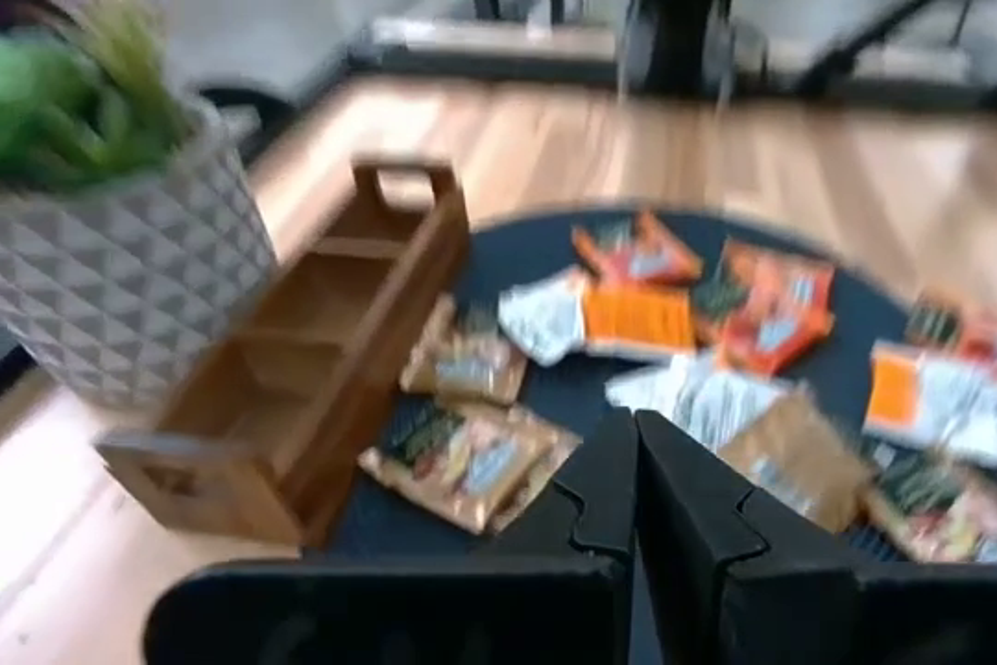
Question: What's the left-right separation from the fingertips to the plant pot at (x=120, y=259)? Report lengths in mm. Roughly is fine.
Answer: left by 221mm

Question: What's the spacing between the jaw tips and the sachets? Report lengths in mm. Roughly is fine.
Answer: around 256mm

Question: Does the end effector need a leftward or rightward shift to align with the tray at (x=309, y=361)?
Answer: left

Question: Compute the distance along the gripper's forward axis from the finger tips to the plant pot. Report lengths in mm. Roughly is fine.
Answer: around 165mm

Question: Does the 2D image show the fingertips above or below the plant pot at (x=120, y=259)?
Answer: below

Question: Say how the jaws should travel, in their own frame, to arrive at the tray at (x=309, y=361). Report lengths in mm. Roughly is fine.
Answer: left by 151mm, then down by 58mm, then forward by 180mm

